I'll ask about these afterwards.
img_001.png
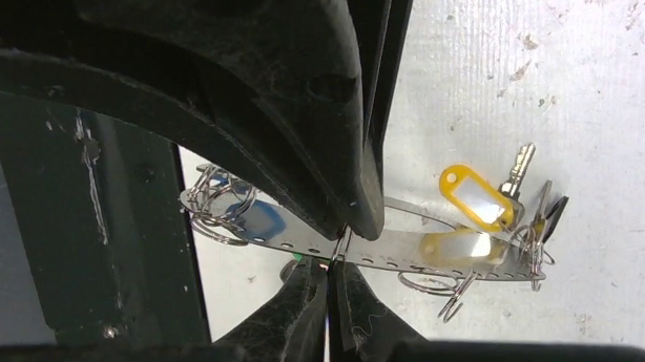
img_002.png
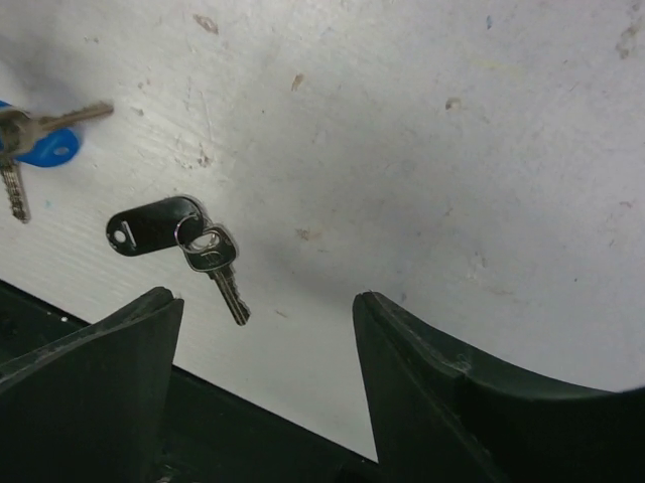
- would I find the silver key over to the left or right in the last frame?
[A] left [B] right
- [A] left
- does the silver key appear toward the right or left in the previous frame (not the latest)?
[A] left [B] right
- [B] right
